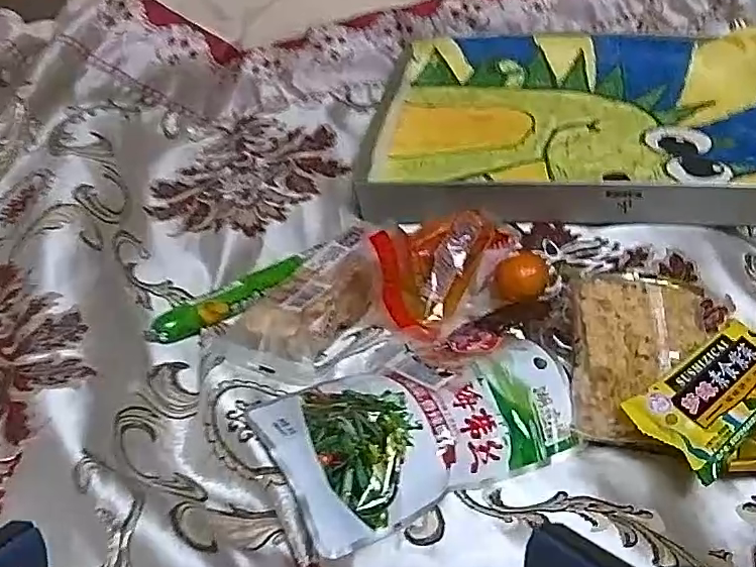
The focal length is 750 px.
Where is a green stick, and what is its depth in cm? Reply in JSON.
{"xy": [226, 305], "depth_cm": 44.7}
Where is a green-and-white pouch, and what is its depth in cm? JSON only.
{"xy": [408, 446], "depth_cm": 32.9}
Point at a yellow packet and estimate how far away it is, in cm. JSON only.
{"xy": [711, 395], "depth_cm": 32.1}
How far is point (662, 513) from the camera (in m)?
0.298
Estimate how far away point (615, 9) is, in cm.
62.7
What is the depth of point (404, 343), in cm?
39.0
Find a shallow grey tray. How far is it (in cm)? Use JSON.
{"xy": [605, 204], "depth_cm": 45.4}
